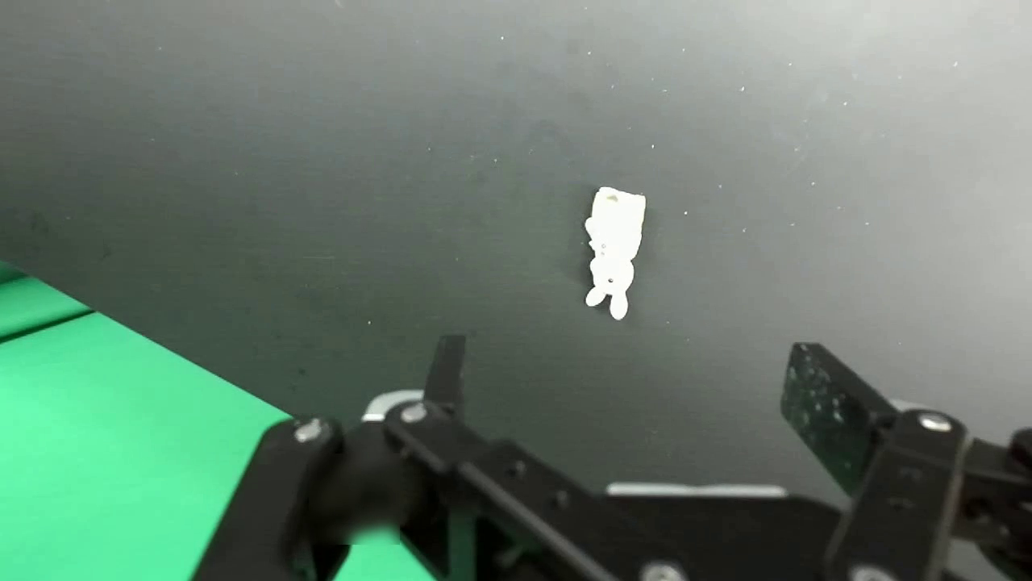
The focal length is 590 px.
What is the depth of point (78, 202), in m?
0.529
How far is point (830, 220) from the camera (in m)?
0.439
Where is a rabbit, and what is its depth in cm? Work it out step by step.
Location: (617, 235)
Edge pixels: (598, 305), (621, 190)
Size in pixels = sqrt((621 - 598)^2 + (305 - 190)^2) = 117 px
True size ≈ 9.4 cm
Distance from the camera = focal length * true size / size in pixels = 590 * 9.4 / 117 = 47.4 cm
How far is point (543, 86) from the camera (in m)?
0.440
